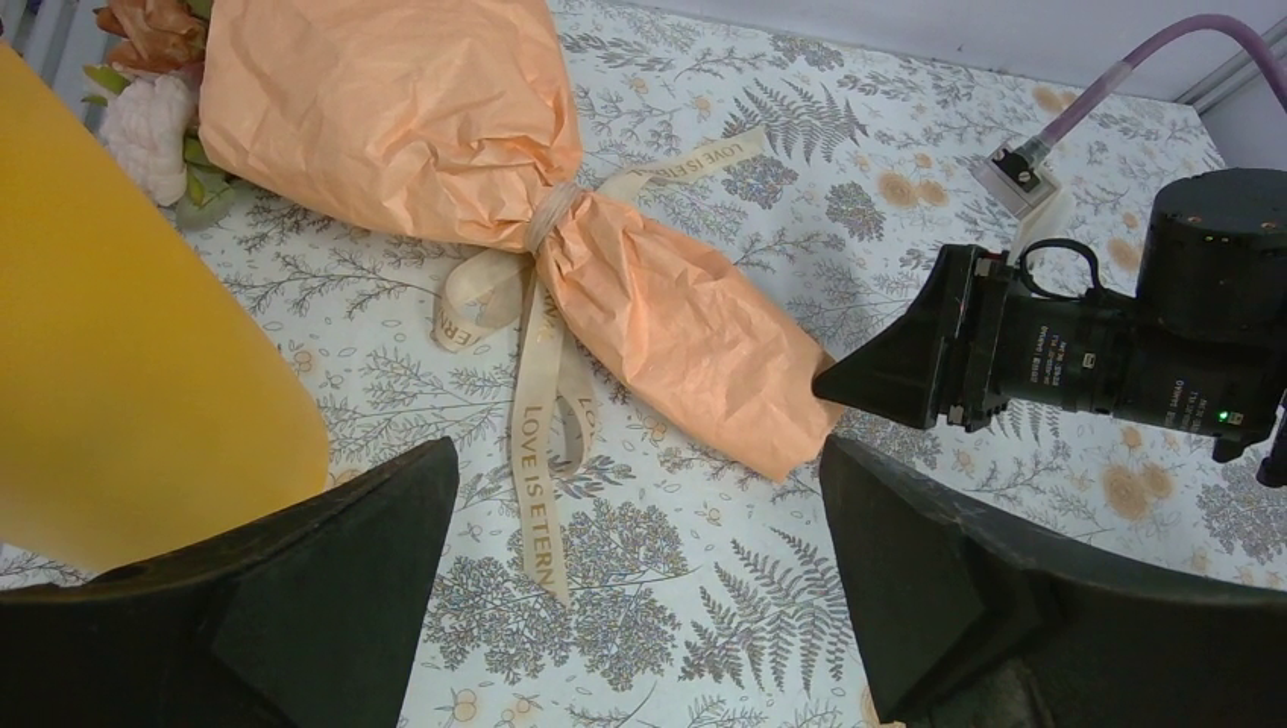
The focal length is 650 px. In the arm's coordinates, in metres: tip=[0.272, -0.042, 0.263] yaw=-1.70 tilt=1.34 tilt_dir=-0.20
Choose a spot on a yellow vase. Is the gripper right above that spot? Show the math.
Yellow vase: at (163, 431)
Going straight down, the gripper lands at: (519, 593)
Gap right in the picture ≈ -0.129 m
Gap up in the picture ≈ 0.023 m
Picture right, in the arm's axes = (cos(yaw), sin(yaw)) = (cos(-1.70), sin(-1.70)) = (-0.129, -0.992)
Picture up, in the arm's axes = (-sin(yaw), cos(yaw)) = (0.992, -0.129)
Move = gap right × picture right + gap up × picture up = -0.129 × (-0.129, -0.992) + 0.023 × (0.992, -0.129) = (0.039, 0.125) m
Target = tip + move = (0.272, -0.042) + (0.039, 0.125) = (0.311, 0.083) m
Length of the move = √(0.039² + 0.125²) = 0.131 m
Lined up (within 0.02 m)? 0.131 ≥ 0.02, so no
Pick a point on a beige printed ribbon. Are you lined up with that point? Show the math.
Beige printed ribbon: at (484, 281)
Going straight down, the gripper lands at: (519, 593)
Gap right in the picture ≈ -0.040 m
Gap up in the picture ≈ 0.197 m
Picture right, in the arm's axes = (cos(yaw), sin(yaw)) = (cos(-1.70), sin(-1.70)) = (-0.129, -0.992)
Picture up, in the arm's axes = (-sin(yaw), cos(yaw)) = (0.992, -0.129)
Move = gap right × picture right + gap up × picture up = -0.040 × (-0.129, -0.992) + 0.197 × (0.992, -0.129) = (0.201, 0.014) m
Target = tip + move = (0.272, -0.042) + (0.201, 0.014) = (0.473, -0.028) m
Length of the move = √(0.201² + 0.014²) = 0.201 m
Lined up (within 0.02 m)? 0.201 ≥ 0.02, so no
